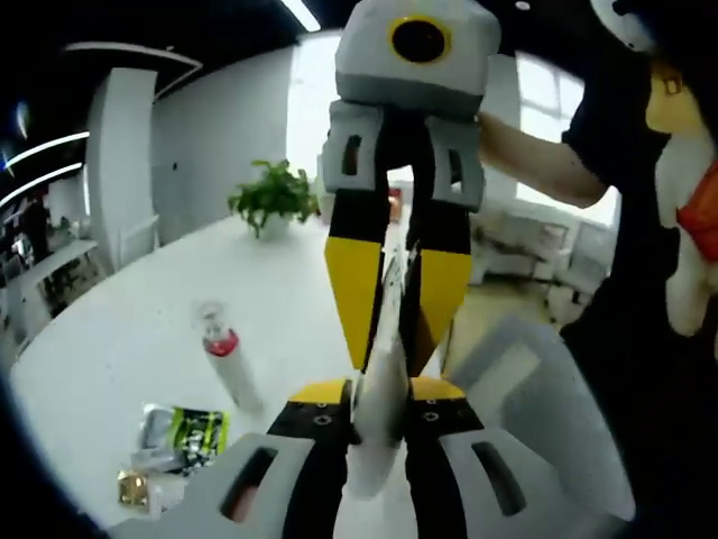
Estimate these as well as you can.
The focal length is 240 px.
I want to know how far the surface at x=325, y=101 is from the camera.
1.991 m
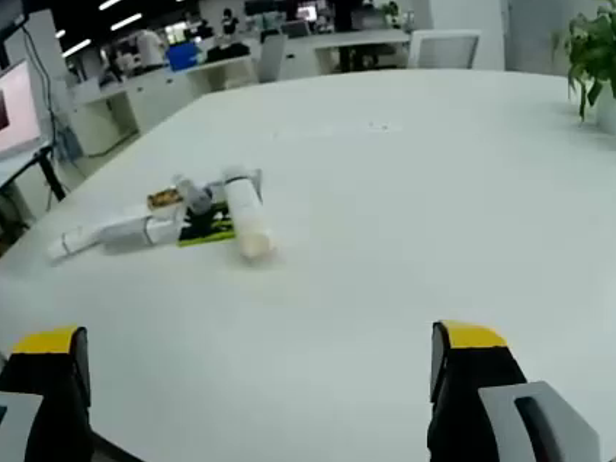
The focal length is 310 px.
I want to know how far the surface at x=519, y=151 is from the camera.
0.433 m
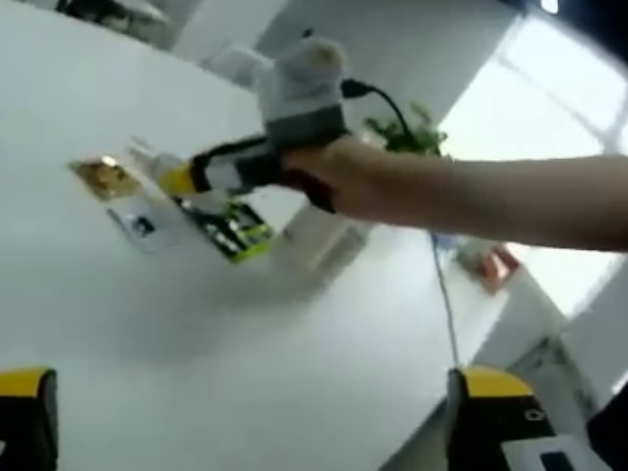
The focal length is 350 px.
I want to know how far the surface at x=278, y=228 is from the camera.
0.501 m
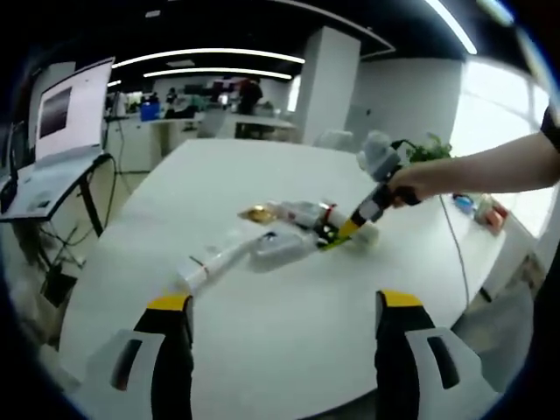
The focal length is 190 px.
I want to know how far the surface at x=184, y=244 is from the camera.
0.290 m
